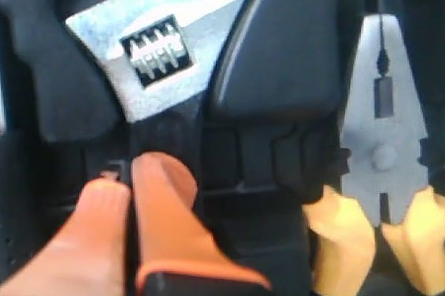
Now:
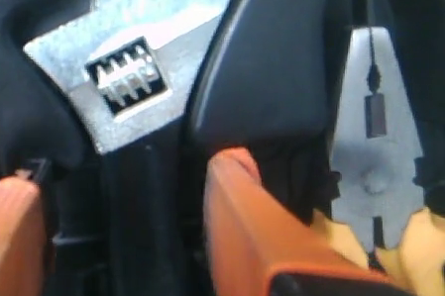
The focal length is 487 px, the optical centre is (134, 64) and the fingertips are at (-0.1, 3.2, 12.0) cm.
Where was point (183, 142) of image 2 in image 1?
[206, 114]
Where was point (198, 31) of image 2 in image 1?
[223, 11]
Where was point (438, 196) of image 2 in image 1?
[442, 178]
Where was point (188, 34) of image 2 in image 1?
[214, 13]
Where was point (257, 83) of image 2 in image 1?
[275, 61]
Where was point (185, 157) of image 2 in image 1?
[208, 129]
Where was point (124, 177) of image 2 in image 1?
[151, 145]
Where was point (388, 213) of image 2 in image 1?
[393, 190]
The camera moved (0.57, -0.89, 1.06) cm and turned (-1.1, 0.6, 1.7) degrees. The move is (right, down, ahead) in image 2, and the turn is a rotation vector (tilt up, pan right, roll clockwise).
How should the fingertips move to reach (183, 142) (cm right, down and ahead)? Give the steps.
Same point in image 1: (206, 114)
Lens distortion: small
Without the rotation = (206, 114) rotated by (1.1, -0.6, -1.7) degrees = (202, 102)
Disparity in y = 102 − 142 = -40 px
Pixels from centre = 102 − 64 = 38 px
Depth = (focal length × move down − pixels from centre × move ahead) ÷ disparity = (487 × (-0.89) − 38 × 1.06) ÷ (-40) = (-433.43 − 40.28) ÷ (-40) = -473.71 ÷ (-40) = 11.8 cm
Right of the camera = (x − centre x) × depth ÷ focal length = (183 − 134) × 11.8 ÷ 487 = 1.2 cm
Down from the camera = (y − centre y) × depth ÷ focal length = (142 − 64) × 11.8 ÷ 487 = 1.9 cm
From the fingertips = (right, down, depth) − fingertips = (1.2, 1.9, 11.8) − (-0.1, 3.2, 12.0) = (1.3, -1.3, -0.2) cm
If I closed now, would that point be between the fingertips? maybe
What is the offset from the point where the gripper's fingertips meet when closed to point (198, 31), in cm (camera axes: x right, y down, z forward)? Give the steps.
Same point in image 1: (223, 11)
Lens distortion: small
Without the rotation = (223, 11) rotated by (1.1, -0.6, -1.7) degrees = (216, -1)
Disparity in y = -1 − 31 = -32 px
Pixels from centre = -1 − 64 = -65 px
Depth = (focal length × move down − pixels from centre × move ahead) ÷ disparity = (487 × (-0.89) − (-65) × 1.06) ÷ (-32) = (-433.43 − (-68.9)) ÷ (-32) = -364.53 ÷ (-32) = 11.4 cm
Right of the camera = (x − centre x) × depth ÷ focal length = (198 − 134) × 11.4 ÷ 487 = 1.5 cm
Down from the camera = (y − centre y) × depth ÷ focal length = (31 − 64) × 11.4 ÷ 487 = -0.8 cm
From the fingertips = (right, down, depth) − fingertips = (1.5, -0.8, 11.4) − (-0.1, 3.2, 12.0) = (1.6, -4.0, -0.6) cm
If I closed now, would that point be between the fingertips? no
